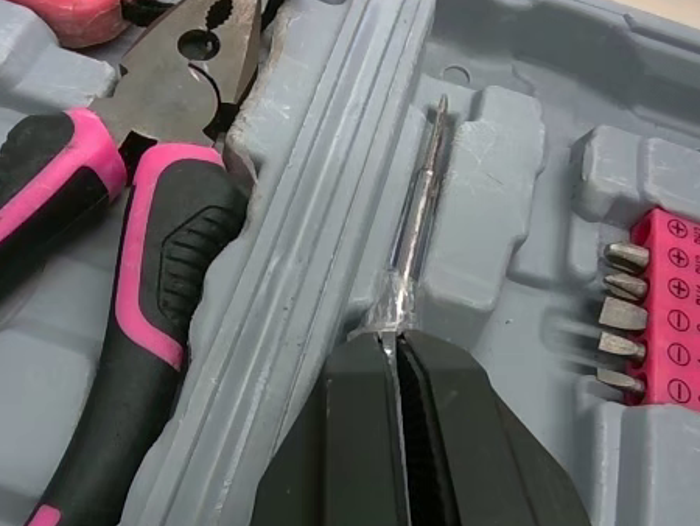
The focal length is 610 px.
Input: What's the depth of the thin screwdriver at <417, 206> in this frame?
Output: Along the camera's viewing axis, the thin screwdriver at <417, 206> is 13.1cm out.
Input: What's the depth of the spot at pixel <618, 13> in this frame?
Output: Along the camera's viewing axis, the spot at pixel <618, 13> is 16.1cm out.
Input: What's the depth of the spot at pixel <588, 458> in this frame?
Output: Along the camera's viewing axis, the spot at pixel <588, 458> is 11.2cm out.
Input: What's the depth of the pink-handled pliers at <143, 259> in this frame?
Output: Along the camera's viewing axis, the pink-handled pliers at <143, 259> is 10.8cm out.
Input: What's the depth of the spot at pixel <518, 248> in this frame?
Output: Along the camera's viewing axis, the spot at pixel <518, 248> is 13.2cm out.
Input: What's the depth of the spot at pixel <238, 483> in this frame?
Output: Along the camera's viewing axis, the spot at pixel <238, 483> is 9.4cm out.
